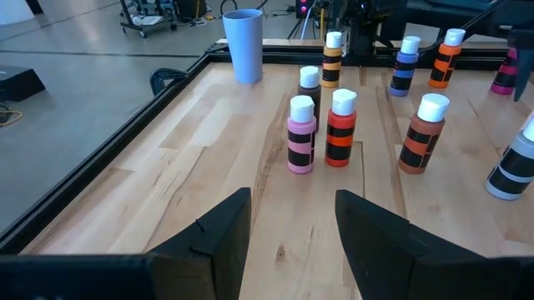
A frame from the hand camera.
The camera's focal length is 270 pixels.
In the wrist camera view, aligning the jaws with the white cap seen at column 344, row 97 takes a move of 74 mm to the right and 10 mm up.
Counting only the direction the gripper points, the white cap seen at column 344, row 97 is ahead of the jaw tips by 214 mm.
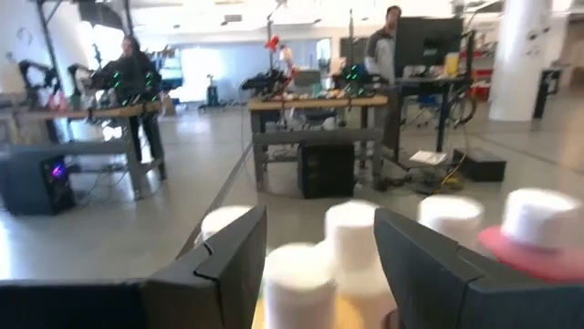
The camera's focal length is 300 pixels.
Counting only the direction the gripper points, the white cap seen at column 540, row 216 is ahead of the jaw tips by 32 mm.
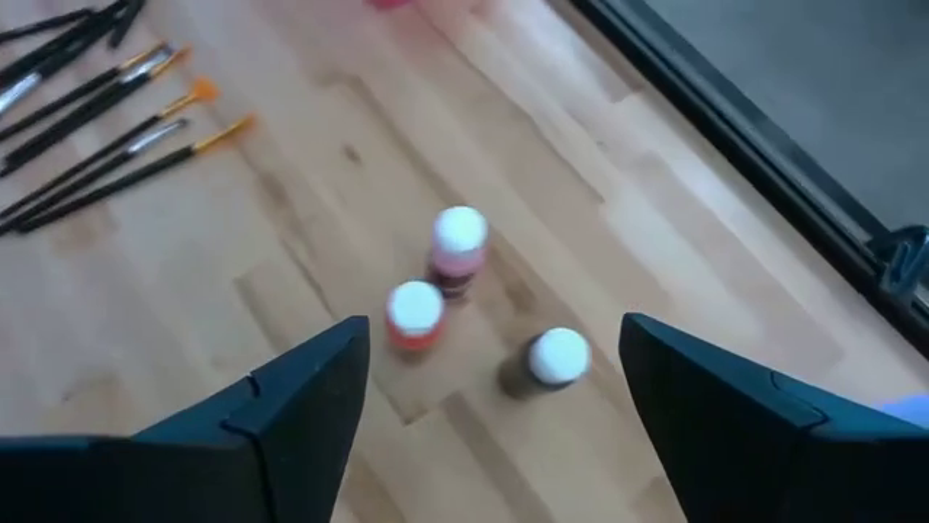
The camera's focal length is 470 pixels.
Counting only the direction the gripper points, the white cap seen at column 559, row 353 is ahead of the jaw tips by 113 mm.
